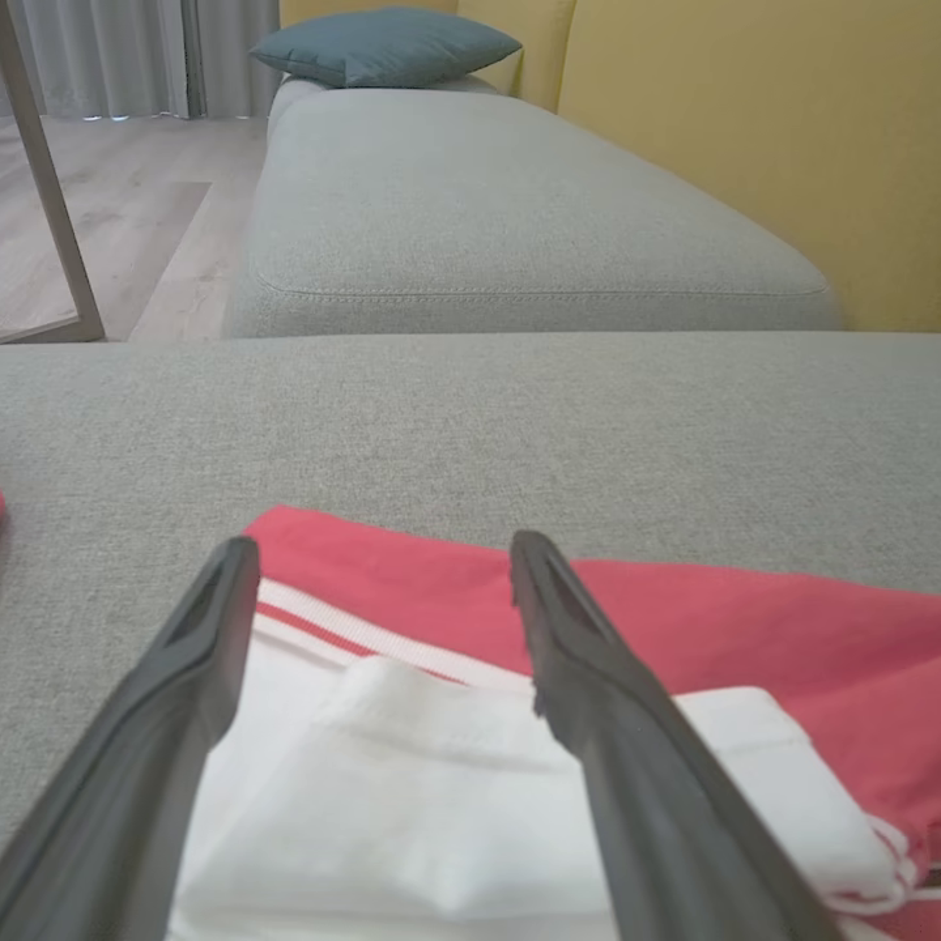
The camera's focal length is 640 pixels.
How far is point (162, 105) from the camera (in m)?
3.161
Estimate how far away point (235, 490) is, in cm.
23.4
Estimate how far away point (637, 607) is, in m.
0.169
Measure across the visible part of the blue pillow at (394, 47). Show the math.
Actual size ≈ 64.1 cm
Opposite edges: (255, 47), (519, 47)
Size in pixels = 519 - 255 = 264 px
